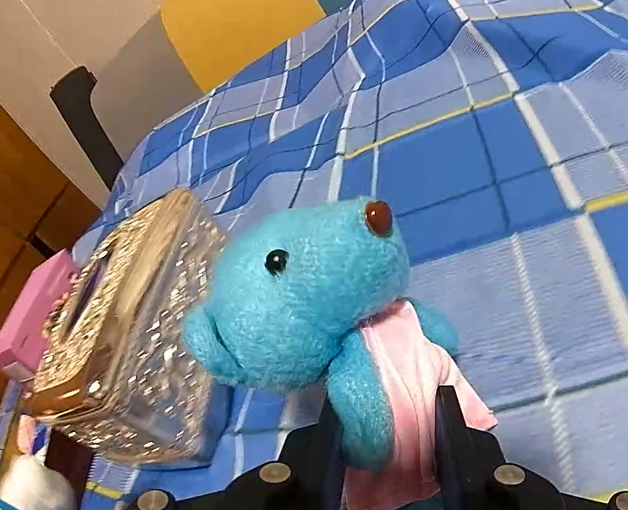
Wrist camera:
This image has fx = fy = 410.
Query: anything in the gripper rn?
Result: A blue plush bear in pink clothing
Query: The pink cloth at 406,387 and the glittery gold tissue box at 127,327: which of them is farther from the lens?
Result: glittery gold tissue box
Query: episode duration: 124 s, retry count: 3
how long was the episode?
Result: The episode lasted 124 s.
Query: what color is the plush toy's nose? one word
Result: Brown
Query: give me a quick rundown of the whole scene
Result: A blue plush bear in a pink top is at the front, between dark gripper jaws, above a blue checked cloth. To its left are a sparkly gold box and a pink box, with part of a white object in the bottom left corner. Behind the cloth there's a beige wall area with grey and yellow shapes, and brown wood on the left.
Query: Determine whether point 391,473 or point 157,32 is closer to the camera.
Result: point 391,473
